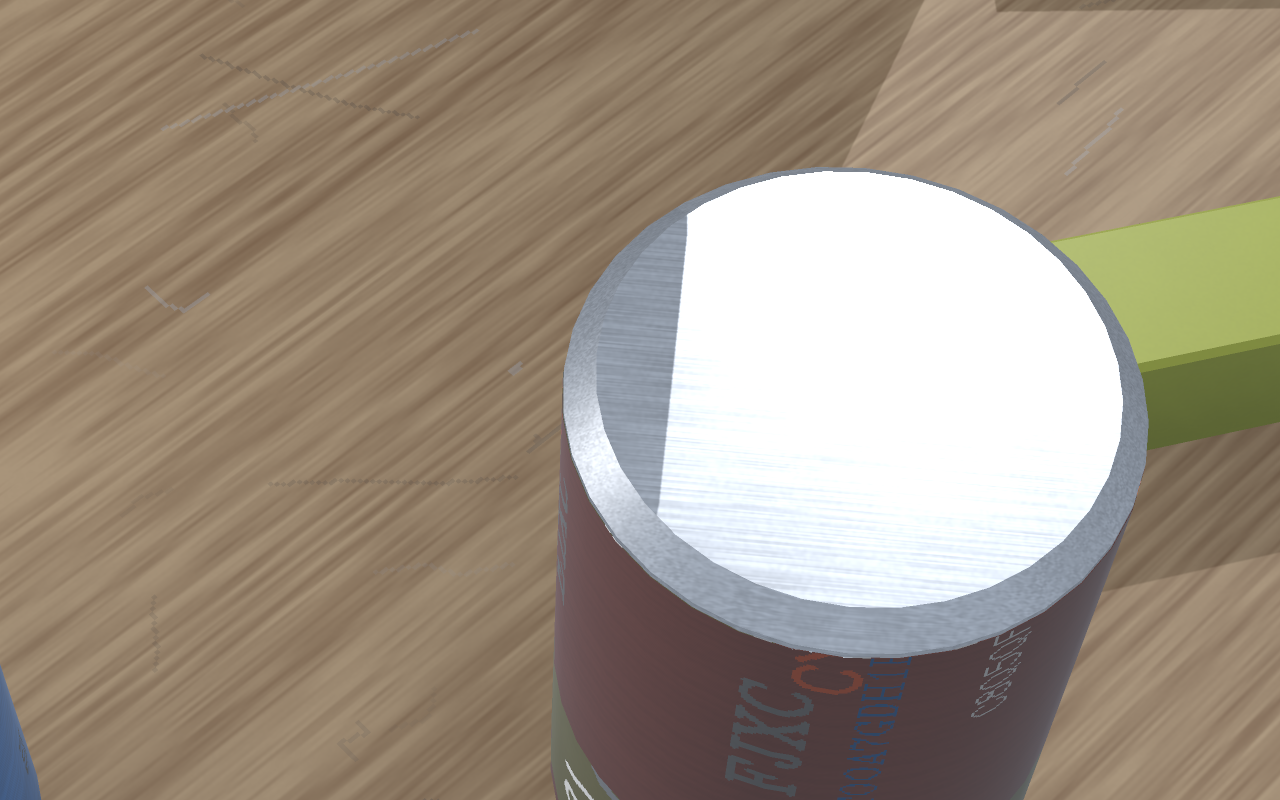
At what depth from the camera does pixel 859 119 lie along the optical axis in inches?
19.55

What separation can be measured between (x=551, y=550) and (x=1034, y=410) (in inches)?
5.21

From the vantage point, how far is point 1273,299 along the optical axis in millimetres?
441

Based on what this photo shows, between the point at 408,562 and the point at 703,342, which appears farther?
the point at 408,562

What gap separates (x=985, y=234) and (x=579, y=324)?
0.054 meters

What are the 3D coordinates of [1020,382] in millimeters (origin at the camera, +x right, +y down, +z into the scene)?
(48, -2, 330)

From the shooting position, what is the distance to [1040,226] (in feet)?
1.588

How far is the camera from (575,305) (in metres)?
0.470

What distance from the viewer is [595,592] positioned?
0.337 metres

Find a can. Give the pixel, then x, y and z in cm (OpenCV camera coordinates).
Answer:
(833, 496), at (2.3, 1.2, 31.9)

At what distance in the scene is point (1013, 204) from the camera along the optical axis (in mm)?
487

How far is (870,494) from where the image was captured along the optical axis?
0.320 metres

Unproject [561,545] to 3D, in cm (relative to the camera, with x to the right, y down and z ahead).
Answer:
(-1.0, 1.9, 35.2)

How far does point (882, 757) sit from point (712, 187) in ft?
0.570

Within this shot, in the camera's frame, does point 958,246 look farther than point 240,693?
No

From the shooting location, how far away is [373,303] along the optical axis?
0.468 metres

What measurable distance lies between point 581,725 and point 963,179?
6.37 inches
